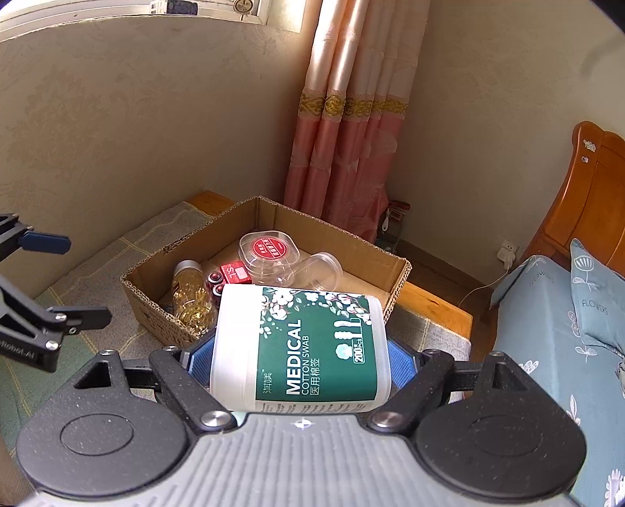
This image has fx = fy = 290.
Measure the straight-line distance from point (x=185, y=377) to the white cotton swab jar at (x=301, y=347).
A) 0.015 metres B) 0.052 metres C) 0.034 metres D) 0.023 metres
B
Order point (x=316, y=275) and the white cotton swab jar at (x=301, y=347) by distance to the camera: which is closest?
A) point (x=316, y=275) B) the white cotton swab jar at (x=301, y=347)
B
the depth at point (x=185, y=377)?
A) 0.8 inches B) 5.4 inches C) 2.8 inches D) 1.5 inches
C
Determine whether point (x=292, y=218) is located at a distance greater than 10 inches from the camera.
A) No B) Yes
B
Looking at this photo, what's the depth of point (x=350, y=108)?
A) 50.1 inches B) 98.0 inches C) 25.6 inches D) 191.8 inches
C
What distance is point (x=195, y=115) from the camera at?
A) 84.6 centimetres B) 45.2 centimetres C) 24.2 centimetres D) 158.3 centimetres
B
